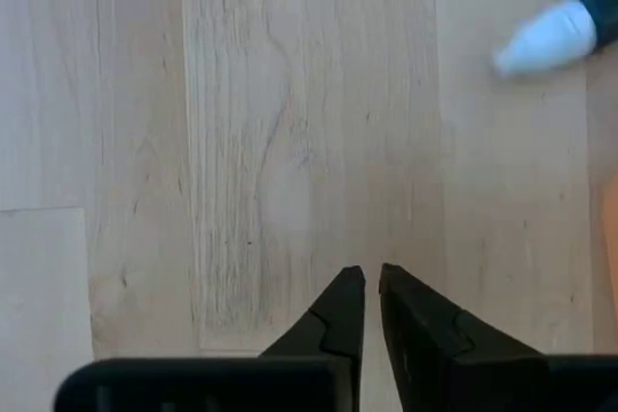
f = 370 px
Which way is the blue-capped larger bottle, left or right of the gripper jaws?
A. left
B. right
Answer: B
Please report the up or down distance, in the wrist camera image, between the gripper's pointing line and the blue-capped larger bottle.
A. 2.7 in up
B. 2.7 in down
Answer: A
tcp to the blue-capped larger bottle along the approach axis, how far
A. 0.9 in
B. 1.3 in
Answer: A
